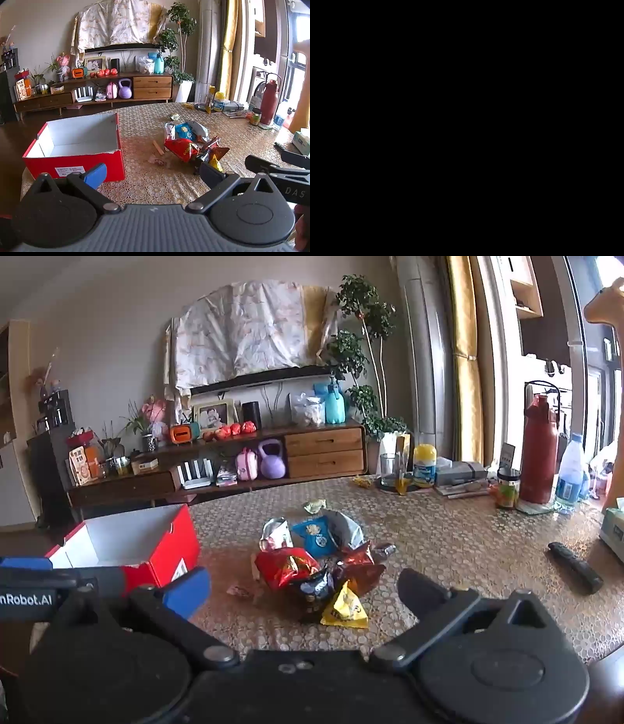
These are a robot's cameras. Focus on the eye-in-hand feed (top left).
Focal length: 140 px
[request] The spot at pixel (199, 64) is how far from the camera?
1. 1.83 m 2. 2.86 m
[reply] 1
[request] Estimate the camera's range to the table at pixel (242, 134).
1. 0.59 m 2. 2.47 m 3. 0.29 m 4. 1.21 m
[reply] 1
[request] what's the real distance the spot at pixel (73, 89) to the red box at pixel (77, 164)
1. 12.24 m 2. 1.85 m 3. 3.47 m 4. 6.52 m
[reply] 2
[request] i need the depth for the spot at pixel (105, 23)
1. 1.50 m 2. 0.72 m
[reply] 1
